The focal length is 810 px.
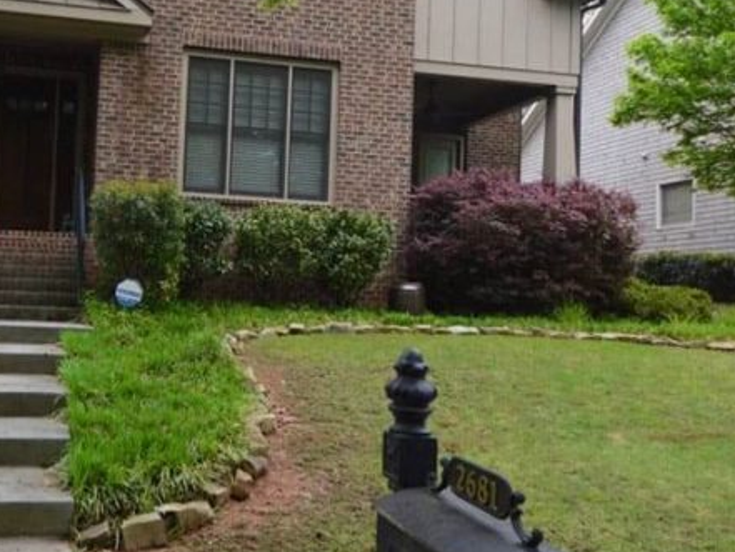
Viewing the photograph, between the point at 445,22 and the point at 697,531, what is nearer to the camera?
the point at 697,531

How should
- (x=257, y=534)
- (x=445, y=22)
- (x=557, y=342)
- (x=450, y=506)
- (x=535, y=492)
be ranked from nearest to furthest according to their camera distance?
(x=450, y=506) → (x=257, y=534) → (x=535, y=492) → (x=557, y=342) → (x=445, y=22)

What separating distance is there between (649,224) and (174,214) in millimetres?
14083

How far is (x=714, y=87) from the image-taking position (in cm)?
1271

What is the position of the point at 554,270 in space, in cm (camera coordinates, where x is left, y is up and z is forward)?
(-218, 7, 1063)

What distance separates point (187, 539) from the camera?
3826 mm

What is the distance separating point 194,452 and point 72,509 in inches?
28.5

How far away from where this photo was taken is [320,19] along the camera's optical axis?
34.6 ft

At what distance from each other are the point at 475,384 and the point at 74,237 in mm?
4946

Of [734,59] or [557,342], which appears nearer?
[557,342]

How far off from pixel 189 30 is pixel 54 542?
25.0 feet

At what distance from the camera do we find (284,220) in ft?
31.1

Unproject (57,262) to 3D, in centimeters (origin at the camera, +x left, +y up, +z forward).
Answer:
(342, 15, 853)

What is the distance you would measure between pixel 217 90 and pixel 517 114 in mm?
6270

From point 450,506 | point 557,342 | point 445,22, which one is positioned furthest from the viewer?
point 445,22

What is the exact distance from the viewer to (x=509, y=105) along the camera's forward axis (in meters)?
13.6

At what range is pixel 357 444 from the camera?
5147mm

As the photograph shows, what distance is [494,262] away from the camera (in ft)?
34.0

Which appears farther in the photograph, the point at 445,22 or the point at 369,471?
the point at 445,22

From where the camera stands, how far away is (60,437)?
176 inches

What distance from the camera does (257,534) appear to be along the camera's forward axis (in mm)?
3929

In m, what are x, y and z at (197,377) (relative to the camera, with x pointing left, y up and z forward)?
(1.23, -0.73, 5.72)

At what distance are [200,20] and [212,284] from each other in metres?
3.35
